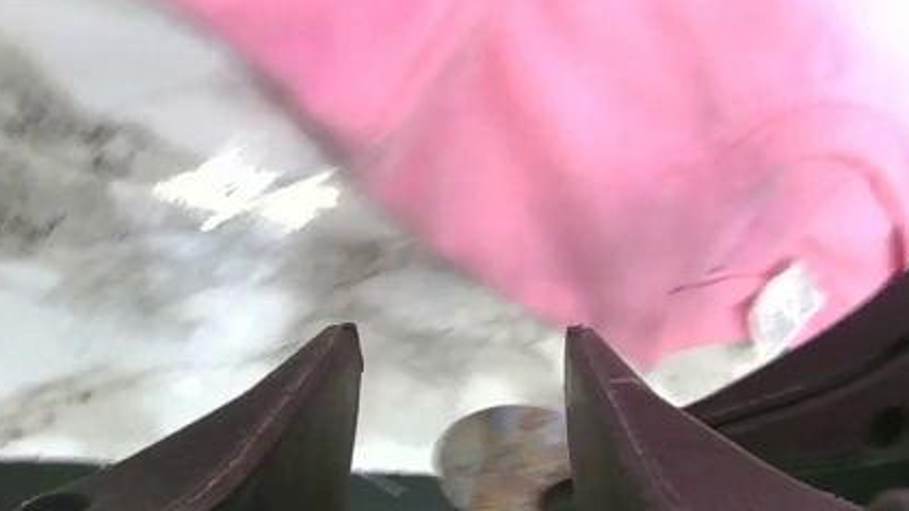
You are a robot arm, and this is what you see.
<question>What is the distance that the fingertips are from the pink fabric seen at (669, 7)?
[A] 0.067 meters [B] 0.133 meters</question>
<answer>[B] 0.133 meters</answer>
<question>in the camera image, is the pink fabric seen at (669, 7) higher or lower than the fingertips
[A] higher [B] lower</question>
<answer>[A] higher</answer>
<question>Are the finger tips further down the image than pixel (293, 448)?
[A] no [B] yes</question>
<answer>[A] no</answer>
